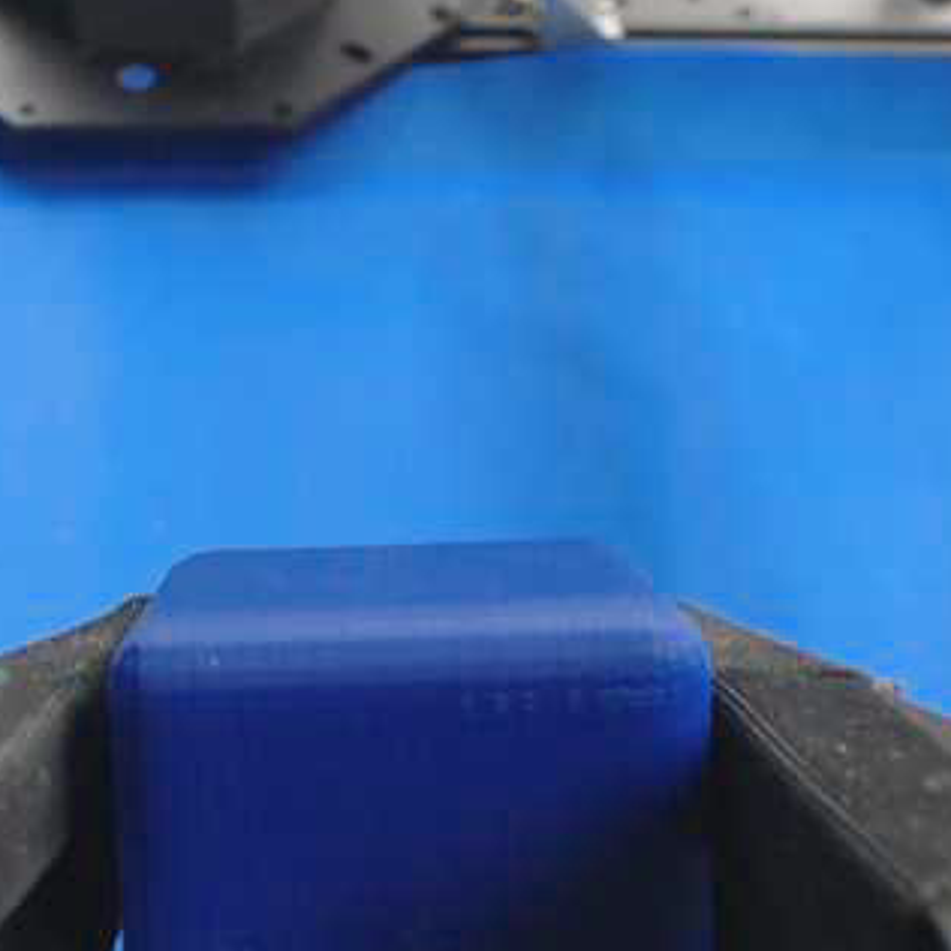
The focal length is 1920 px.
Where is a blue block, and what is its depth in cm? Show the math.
Location: (416, 871)
Edge pixels: (122, 861), (703, 840)
Size in the image = √((703 - 122)² + (861 - 840)²) = 581 px
Actual size ≈ 4.4 cm
Distance from the camera = focal length · actual size / size in the image = 1920 · 4.4 / 581 = 14.5 cm
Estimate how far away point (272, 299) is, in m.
0.561
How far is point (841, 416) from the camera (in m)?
0.545
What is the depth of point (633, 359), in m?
0.554
